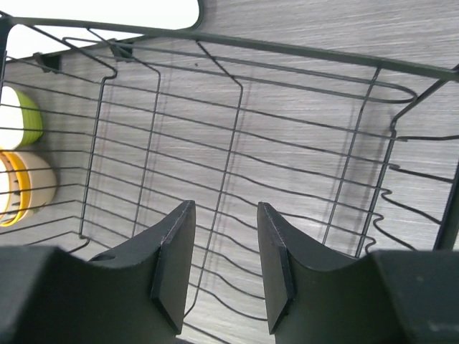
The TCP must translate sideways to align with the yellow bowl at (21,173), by 0.30 meters left.
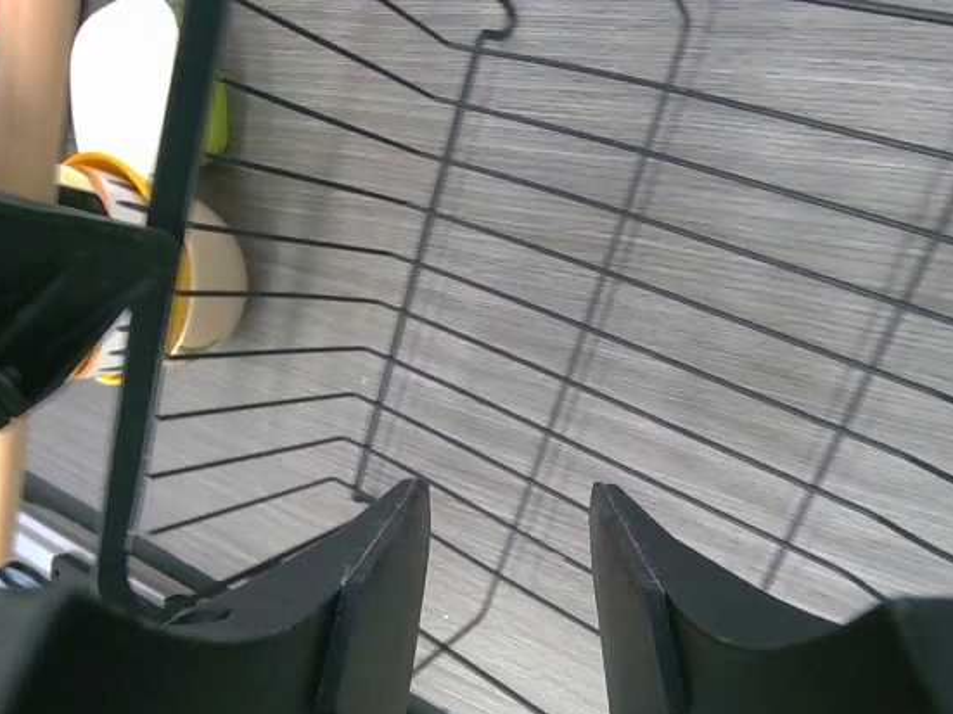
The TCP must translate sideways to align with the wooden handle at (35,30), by 0.13 meters left.
